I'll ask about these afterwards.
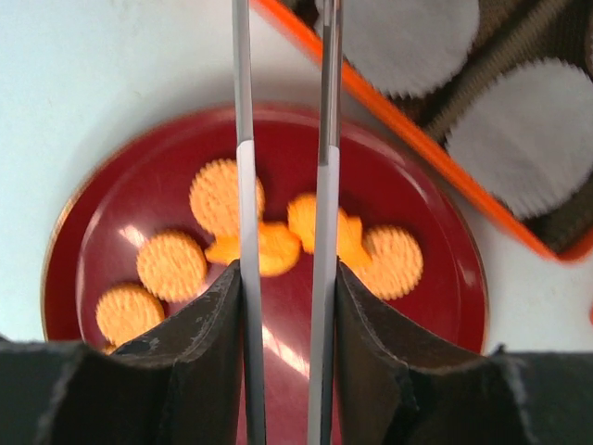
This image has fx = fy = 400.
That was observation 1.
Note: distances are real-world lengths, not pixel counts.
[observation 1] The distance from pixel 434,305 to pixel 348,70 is 17 cm.
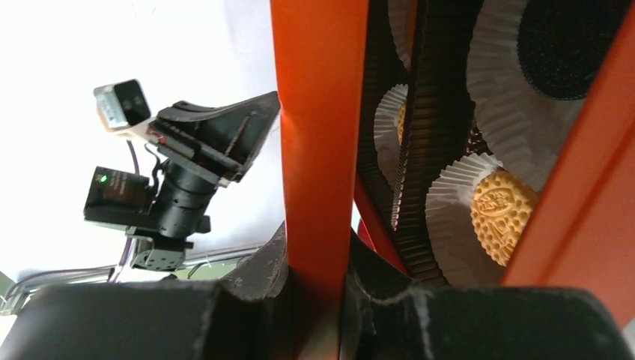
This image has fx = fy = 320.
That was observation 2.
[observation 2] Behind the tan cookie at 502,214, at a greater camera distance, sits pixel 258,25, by 46 cm.
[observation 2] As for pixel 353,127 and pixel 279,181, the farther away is pixel 279,181.
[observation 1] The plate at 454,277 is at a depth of 28 cm.
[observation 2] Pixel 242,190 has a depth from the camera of 89 cm.
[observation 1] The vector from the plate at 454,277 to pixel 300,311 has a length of 11 cm.
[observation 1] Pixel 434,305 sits 28 cm from the camera.
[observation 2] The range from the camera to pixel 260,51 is 65 cm.
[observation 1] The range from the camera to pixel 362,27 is 24 cm.
